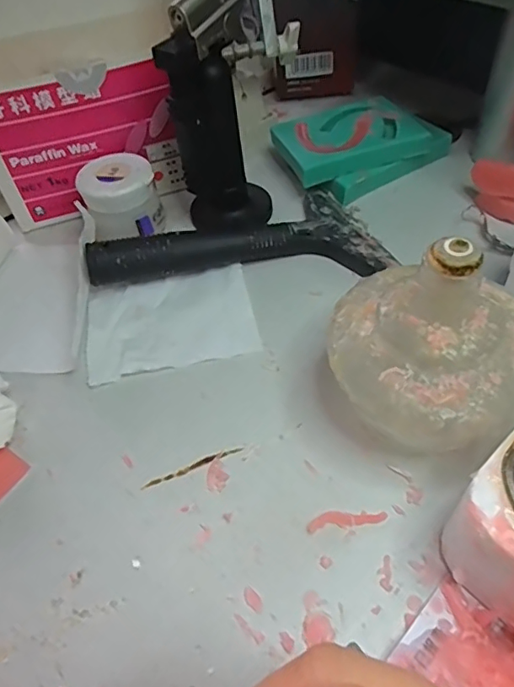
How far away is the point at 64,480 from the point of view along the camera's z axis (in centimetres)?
26.1

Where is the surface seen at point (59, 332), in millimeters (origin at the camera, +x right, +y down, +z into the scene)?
(-122, -6, 317)

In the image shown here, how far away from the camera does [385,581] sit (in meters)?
0.219

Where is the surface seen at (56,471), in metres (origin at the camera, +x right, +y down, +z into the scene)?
(-0.103, 0.066, 0.265)

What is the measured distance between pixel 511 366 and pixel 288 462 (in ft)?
0.367

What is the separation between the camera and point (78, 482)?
0.260 metres

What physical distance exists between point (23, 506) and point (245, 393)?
0.125 meters

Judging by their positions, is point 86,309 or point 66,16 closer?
point 86,309

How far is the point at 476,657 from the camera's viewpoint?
19.5 centimetres

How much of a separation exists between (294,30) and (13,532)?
13.79 inches

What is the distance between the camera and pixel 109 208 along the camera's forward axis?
1.099 feet

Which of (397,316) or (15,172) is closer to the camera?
(397,316)

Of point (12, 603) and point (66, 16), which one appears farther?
point (66, 16)

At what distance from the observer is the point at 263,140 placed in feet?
1.415

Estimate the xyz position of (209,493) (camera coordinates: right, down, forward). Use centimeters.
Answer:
(-2.3, 7.3, 25.1)

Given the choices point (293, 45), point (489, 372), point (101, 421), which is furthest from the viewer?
point (293, 45)

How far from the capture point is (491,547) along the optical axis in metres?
0.177

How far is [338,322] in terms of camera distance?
23.9 cm

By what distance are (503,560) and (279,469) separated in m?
0.108

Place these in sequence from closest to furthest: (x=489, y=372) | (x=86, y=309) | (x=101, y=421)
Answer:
(x=489, y=372), (x=101, y=421), (x=86, y=309)

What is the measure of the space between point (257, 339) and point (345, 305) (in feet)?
0.256

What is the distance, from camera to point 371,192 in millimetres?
383

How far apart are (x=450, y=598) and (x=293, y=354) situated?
145 mm
